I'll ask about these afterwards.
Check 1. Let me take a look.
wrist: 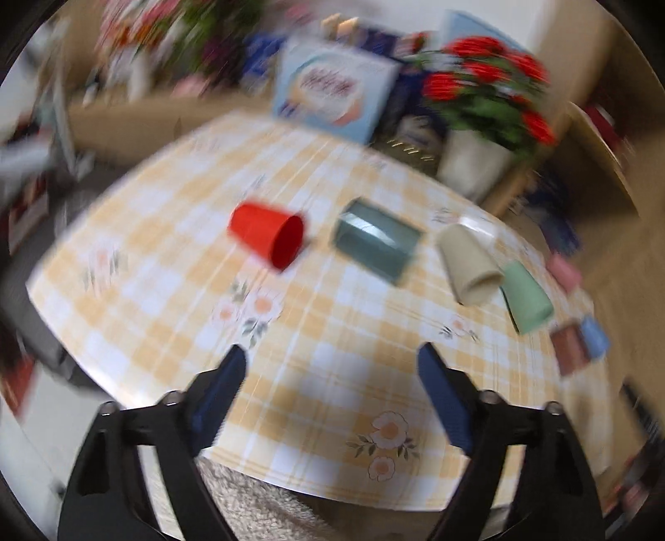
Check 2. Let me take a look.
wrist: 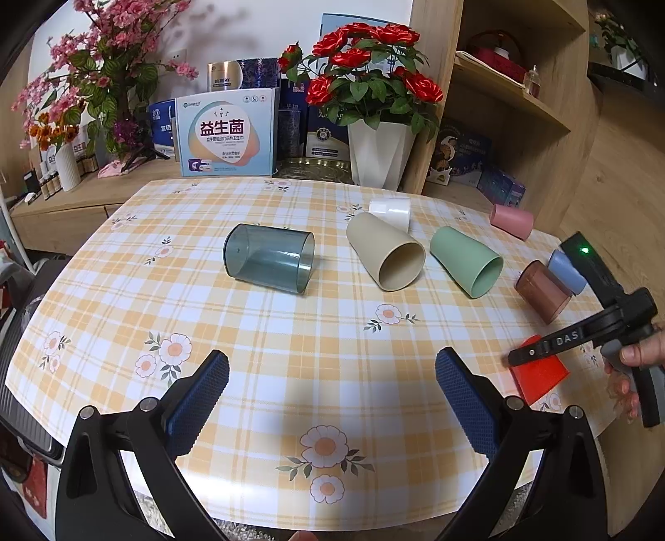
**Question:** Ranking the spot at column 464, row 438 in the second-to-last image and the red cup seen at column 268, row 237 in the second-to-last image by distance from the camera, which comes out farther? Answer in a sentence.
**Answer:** The red cup seen at column 268, row 237 in the second-to-last image is further.

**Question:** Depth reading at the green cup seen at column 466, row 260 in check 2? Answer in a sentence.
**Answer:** It's about 31.0 cm away.

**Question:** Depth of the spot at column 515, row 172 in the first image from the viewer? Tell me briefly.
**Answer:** About 43.6 cm from the camera.

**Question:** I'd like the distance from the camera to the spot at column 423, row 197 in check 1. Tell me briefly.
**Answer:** 46.8 cm, roughly.

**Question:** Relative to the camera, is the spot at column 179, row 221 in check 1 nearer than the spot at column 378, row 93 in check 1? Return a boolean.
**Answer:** true

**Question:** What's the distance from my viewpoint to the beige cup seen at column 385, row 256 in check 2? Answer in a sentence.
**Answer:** It's 27.8 cm away.

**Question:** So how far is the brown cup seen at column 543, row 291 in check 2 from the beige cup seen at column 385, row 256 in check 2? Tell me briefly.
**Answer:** Approximately 27.4 cm.

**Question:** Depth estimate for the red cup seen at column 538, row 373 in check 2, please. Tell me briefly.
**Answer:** Roughly 19.4 cm.

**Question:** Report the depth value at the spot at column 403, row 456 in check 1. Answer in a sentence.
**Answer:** The depth is 19.3 cm.

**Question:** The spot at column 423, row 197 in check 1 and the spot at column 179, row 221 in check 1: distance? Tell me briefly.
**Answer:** Looks like 43.0 cm.

